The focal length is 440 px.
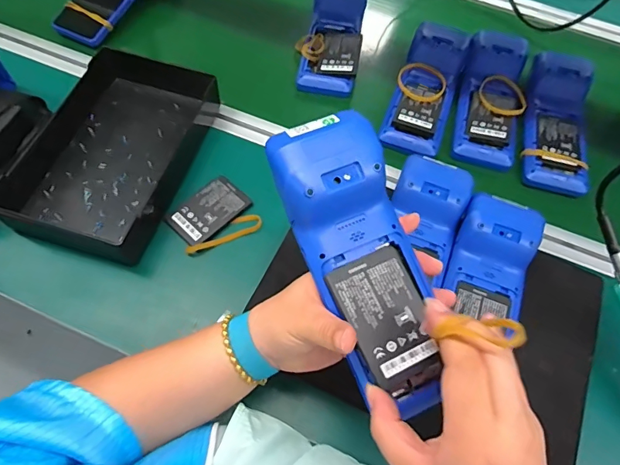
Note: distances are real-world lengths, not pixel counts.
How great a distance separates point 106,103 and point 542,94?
1.988ft

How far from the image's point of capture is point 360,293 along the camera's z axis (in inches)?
12.40

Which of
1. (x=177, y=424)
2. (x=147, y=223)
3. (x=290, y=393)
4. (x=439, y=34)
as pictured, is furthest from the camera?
(x=439, y=34)

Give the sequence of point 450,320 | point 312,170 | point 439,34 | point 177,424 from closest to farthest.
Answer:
point 450,320 < point 312,170 < point 177,424 < point 439,34

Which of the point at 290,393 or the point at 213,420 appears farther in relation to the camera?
the point at 290,393

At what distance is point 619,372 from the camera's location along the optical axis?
46.1cm

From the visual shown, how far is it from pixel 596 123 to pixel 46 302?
1036mm

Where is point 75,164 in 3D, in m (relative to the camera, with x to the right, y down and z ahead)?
(-0.288, -0.083, 0.537)

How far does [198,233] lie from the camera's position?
19.78 inches

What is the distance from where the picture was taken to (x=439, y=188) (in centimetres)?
48.3

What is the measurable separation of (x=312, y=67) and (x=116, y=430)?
517mm

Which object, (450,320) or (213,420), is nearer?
(450,320)

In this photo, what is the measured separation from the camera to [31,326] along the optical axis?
119.4cm

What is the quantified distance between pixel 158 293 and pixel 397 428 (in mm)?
348

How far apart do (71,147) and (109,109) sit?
0.075 meters

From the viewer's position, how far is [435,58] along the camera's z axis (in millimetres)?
636

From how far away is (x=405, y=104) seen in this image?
1.976 ft

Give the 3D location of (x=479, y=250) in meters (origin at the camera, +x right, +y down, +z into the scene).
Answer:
(0.184, 0.019, 0.473)

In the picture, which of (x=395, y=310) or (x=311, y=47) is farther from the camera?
(x=311, y=47)

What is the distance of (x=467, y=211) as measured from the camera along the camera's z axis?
1.601 feet

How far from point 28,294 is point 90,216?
110 millimetres

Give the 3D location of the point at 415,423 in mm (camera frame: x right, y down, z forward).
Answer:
(76, 137, 314)

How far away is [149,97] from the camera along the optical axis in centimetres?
60.6
